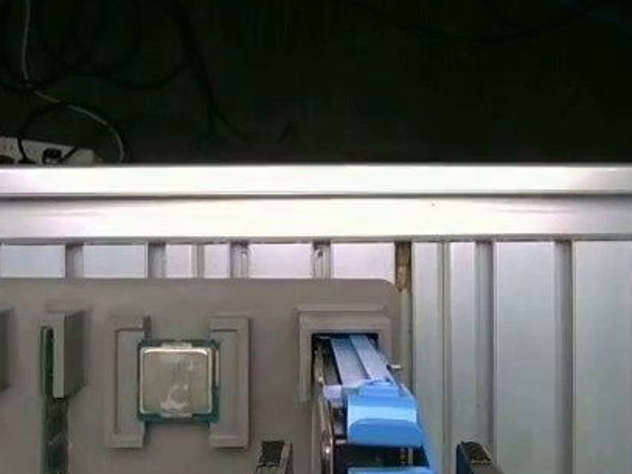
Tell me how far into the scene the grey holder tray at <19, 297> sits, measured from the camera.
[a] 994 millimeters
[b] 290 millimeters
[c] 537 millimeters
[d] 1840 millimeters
b
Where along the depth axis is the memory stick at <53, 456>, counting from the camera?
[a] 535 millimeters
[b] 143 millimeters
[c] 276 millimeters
c
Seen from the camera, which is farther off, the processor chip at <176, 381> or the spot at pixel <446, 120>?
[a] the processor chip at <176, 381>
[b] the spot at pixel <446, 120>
b
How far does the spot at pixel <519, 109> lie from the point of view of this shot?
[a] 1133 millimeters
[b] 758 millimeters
a
